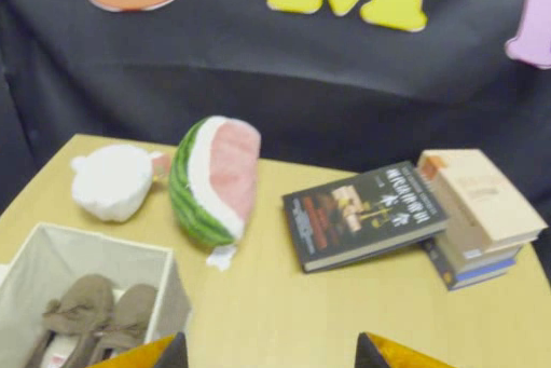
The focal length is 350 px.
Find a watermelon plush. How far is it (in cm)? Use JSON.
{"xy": [219, 147], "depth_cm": 60.5}
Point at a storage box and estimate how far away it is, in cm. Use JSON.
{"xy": [62, 255], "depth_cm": 40.3}
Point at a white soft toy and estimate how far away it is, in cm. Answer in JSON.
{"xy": [114, 174], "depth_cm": 56.2}
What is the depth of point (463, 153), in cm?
69.1
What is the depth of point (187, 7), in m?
0.68
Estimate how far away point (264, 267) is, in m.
0.57
